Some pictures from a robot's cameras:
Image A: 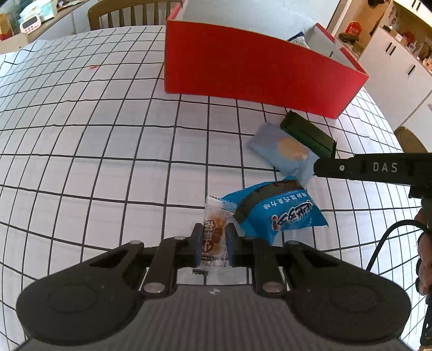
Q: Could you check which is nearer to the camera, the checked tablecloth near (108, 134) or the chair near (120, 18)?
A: the checked tablecloth
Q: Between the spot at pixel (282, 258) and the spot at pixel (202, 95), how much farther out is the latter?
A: 17.1 cm
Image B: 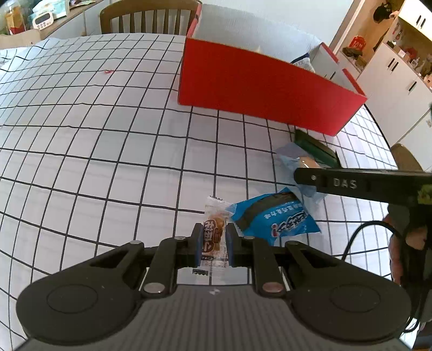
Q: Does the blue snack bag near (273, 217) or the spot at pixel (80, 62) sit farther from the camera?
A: the spot at pixel (80, 62)
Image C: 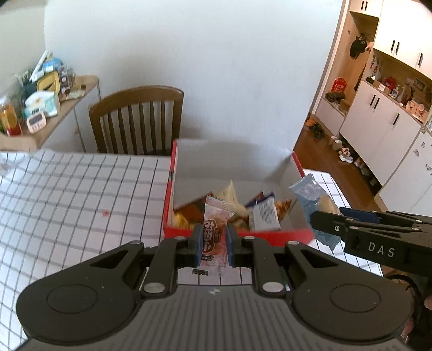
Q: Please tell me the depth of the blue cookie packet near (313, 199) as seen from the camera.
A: 18.8 cm
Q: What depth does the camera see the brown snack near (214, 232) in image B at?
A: 14.3 cm
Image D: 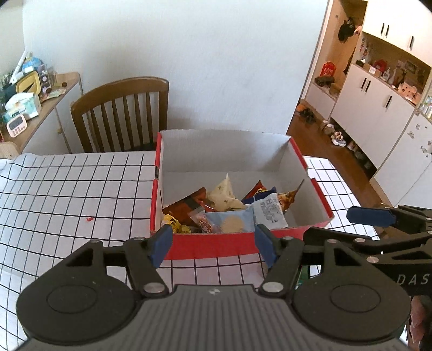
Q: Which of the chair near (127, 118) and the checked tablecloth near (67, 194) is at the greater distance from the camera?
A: the chair
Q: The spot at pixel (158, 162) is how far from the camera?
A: 31.5 cm
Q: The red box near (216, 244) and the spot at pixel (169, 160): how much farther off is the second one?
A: 14.7 cm
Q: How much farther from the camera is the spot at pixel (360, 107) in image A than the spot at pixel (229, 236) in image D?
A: 9.4 cm
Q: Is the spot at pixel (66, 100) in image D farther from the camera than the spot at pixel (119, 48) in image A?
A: yep
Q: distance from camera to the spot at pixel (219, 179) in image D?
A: 45.0 cm
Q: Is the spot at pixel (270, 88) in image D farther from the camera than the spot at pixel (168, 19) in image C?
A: yep
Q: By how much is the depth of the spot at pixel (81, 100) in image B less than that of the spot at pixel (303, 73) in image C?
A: 73.0 cm
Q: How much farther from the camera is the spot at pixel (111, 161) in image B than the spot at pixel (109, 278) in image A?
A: 15.5 cm
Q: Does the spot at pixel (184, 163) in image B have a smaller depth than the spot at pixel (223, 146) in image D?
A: yep
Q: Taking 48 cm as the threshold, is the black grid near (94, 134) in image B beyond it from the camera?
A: nope
